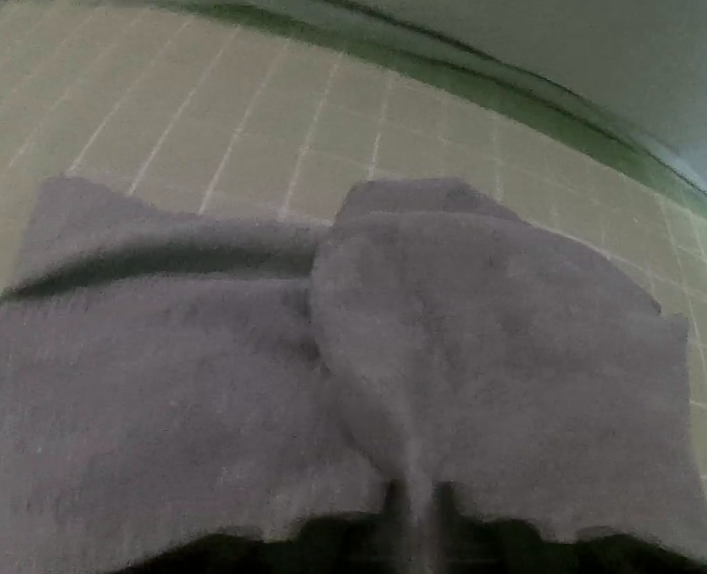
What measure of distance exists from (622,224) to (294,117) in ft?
0.835

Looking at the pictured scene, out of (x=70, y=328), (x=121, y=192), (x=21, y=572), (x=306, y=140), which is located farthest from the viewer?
(x=306, y=140)

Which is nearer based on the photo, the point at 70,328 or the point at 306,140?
the point at 70,328

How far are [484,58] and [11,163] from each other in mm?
296

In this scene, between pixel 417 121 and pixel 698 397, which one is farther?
pixel 417 121

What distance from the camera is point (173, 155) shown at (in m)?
0.285

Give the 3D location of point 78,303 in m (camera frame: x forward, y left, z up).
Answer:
(0.211, 0.122, -0.002)

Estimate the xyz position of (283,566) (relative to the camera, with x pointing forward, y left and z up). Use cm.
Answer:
(7.7, 1.2, -4.5)

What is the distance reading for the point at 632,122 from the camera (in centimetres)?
33.2

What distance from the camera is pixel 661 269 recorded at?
1.164 feet

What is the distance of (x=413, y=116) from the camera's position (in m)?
0.363

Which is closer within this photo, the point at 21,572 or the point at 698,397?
the point at 21,572

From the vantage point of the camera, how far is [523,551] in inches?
3.12

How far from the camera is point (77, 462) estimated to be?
171 millimetres

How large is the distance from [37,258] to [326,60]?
254 mm

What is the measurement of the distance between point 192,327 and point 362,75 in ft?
0.823

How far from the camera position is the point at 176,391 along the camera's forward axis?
19.5 centimetres

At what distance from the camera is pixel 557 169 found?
381 millimetres

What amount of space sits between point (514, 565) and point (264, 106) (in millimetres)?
314

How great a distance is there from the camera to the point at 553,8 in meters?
0.268

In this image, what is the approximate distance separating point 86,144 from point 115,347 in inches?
5.67

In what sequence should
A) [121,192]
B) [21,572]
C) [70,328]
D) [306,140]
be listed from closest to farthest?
[21,572] < [70,328] < [121,192] < [306,140]

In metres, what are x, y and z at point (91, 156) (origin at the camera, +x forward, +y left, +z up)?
(0.270, 0.150, 0.080)
